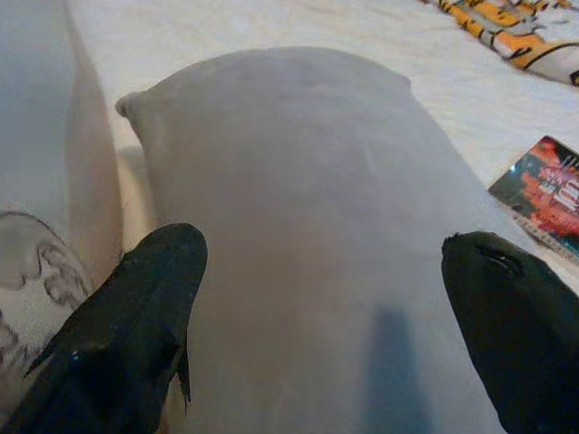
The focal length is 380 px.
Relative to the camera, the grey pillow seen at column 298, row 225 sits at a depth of 0.166 m.
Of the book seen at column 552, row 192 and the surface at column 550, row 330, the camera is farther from the book seen at column 552, row 192.
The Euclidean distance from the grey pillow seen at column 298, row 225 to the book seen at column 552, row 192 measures 0.382 m.
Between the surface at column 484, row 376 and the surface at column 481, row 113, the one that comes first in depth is the surface at column 484, row 376.
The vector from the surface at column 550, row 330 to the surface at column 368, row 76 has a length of 0.235 m.
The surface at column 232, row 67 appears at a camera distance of 0.256 m.
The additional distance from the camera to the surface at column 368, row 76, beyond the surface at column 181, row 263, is 0.182 m.
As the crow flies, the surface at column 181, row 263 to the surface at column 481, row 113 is 0.546 m.
